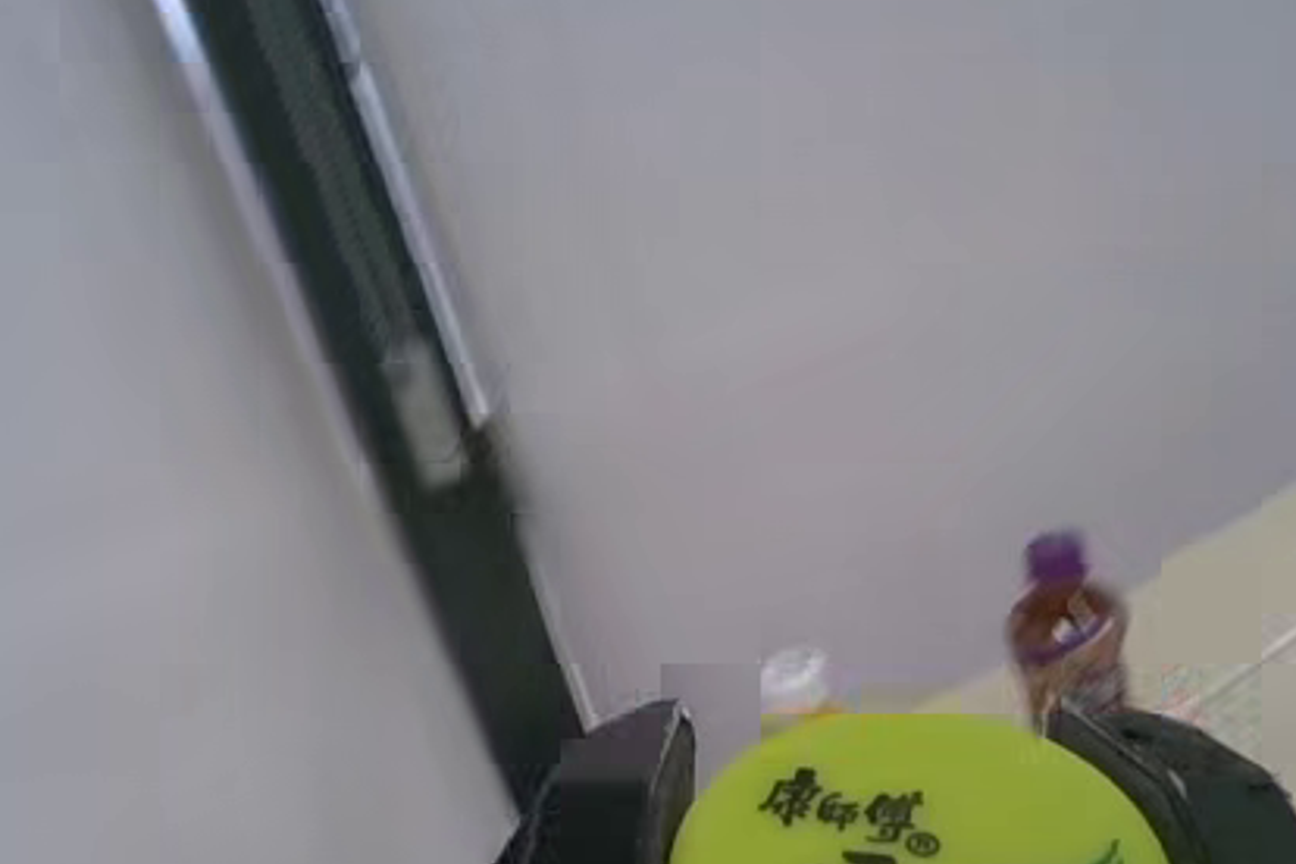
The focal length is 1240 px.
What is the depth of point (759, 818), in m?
0.078
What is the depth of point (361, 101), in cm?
62.9
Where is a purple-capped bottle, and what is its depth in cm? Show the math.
Location: (1062, 630)
Edge pixels: (1009, 636), (1126, 611)
Apparent size = sqrt((1126 - 1009)^2 + (636 - 611)^2) = 120 px
True size ≈ 5.8 cm
Depth = focal length * true size / apparent size = 1240 * 5.8 / 120 = 59.9 cm
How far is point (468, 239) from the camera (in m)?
0.682
